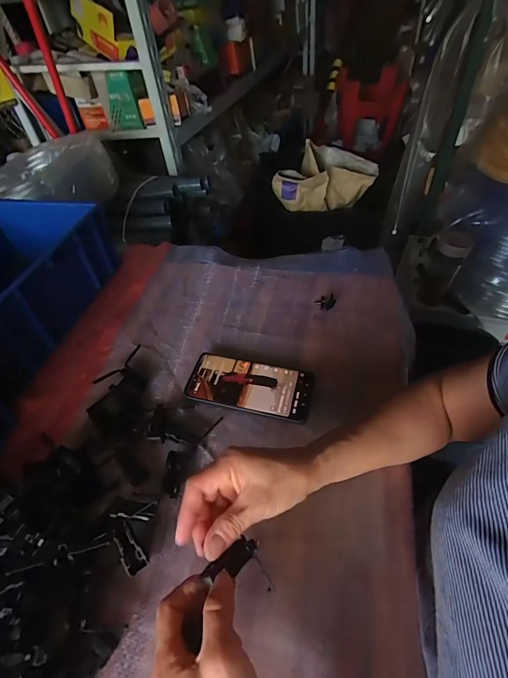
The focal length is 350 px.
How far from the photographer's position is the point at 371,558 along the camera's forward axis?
33.2 cm

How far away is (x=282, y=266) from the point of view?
2.181 ft

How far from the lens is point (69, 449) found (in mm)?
414

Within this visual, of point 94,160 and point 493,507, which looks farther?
point 94,160

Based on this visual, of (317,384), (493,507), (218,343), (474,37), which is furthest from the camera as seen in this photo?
(474,37)

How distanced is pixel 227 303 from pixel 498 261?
0.658m

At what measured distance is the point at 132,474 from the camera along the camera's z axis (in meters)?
0.402

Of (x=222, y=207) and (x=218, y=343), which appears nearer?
(x=218, y=343)

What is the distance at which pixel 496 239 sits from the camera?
775 mm

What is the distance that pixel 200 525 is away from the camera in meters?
0.288

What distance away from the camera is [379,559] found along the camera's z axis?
332 millimetres

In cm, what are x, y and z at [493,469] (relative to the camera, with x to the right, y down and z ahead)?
(15.5, 8.4, 22.5)

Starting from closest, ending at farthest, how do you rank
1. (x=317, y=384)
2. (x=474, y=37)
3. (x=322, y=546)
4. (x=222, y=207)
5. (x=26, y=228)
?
(x=322, y=546)
(x=317, y=384)
(x=26, y=228)
(x=474, y=37)
(x=222, y=207)

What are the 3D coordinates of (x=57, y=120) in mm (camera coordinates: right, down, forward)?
(-577, -640, 1024)

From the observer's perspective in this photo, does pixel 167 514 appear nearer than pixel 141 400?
Yes

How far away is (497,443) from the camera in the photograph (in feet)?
0.764

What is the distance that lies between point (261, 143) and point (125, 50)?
81.5cm

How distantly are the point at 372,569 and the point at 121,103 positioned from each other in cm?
114.4

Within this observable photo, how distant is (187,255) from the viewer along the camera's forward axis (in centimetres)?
71.8

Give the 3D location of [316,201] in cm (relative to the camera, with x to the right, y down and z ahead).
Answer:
(21.5, -47.3, 120.3)

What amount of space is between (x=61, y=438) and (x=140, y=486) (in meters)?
0.120

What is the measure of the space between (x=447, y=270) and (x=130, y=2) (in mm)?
922

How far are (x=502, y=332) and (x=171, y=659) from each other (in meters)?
0.971
